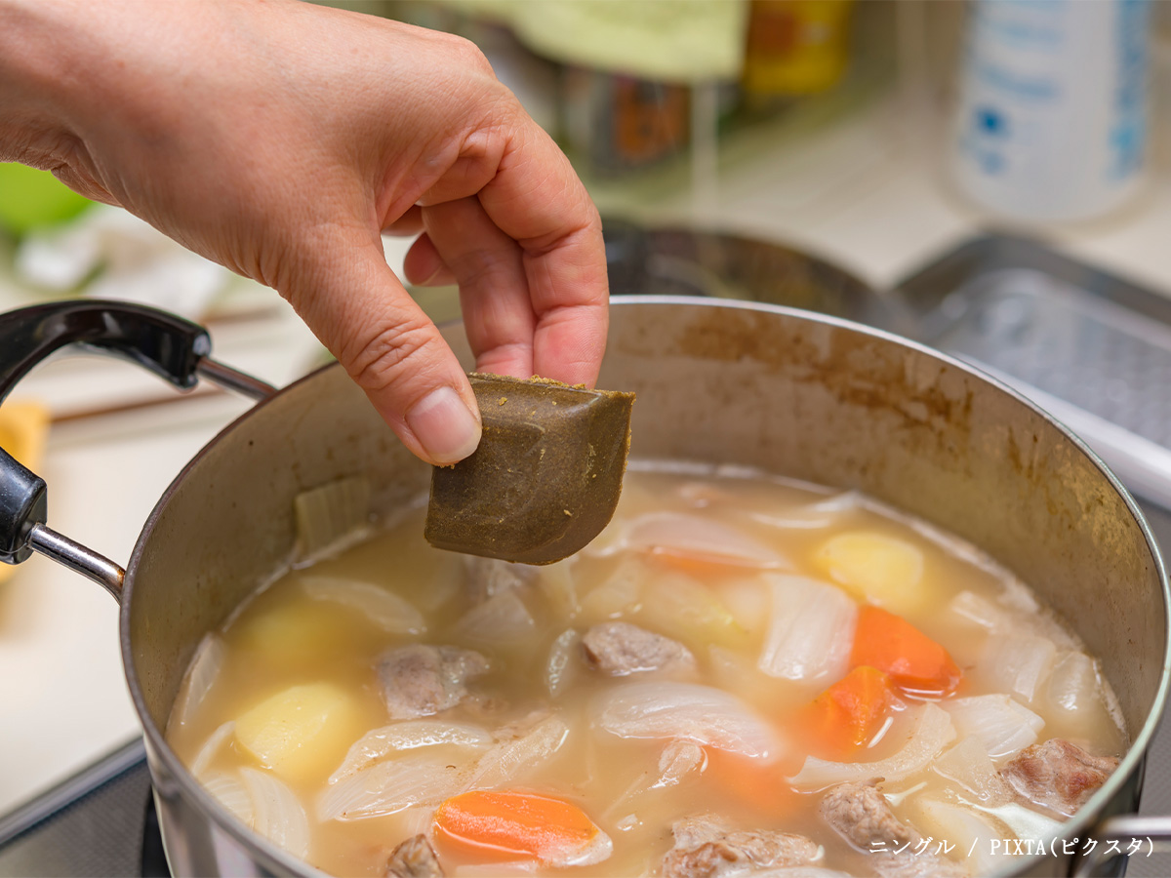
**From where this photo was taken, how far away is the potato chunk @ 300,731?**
Roughly 16.8 inches

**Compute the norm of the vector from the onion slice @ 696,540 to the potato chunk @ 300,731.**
Roughly 5.0 inches

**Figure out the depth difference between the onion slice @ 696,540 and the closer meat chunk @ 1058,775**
Roughly 3.4 inches

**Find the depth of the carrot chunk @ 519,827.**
Roughly 15.7 inches

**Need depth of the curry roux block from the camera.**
Roughly 15.8 inches

